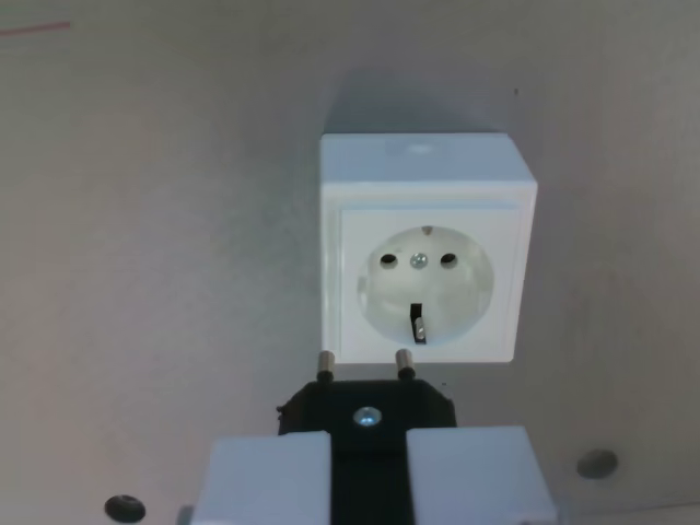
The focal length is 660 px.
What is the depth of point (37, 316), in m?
0.25
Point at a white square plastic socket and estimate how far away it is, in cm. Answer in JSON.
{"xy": [427, 213], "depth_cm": 18.4}
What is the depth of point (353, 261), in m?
0.19
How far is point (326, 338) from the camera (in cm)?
20.6
